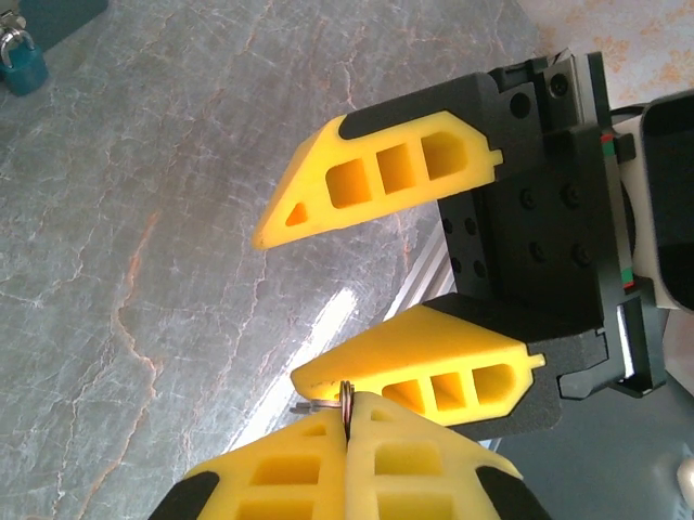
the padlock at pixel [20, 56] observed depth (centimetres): 23.9
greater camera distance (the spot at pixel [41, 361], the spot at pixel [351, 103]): spot at pixel [351, 103]
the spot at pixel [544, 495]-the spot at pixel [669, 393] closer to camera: spot at pixel [544, 495]
